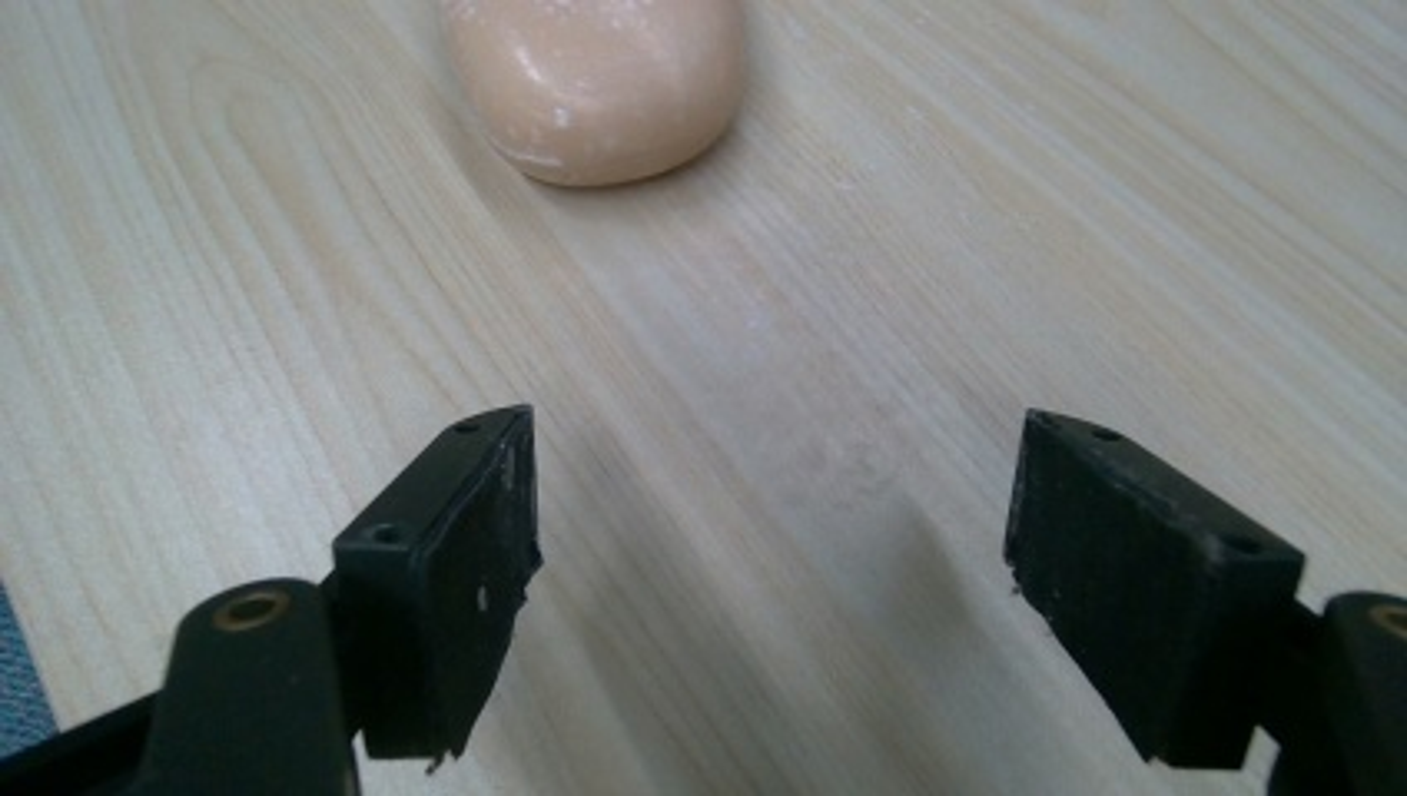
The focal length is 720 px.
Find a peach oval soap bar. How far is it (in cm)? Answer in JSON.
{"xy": [602, 77], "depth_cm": 12.3}
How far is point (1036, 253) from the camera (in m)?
0.139
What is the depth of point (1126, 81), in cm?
15.2
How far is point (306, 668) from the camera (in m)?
0.055
